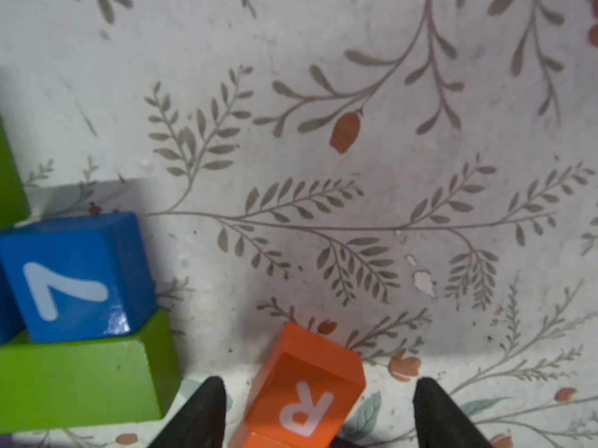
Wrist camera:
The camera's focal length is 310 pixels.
Do we move right or left to line up with the green block at column 23, row 384?
=> Left
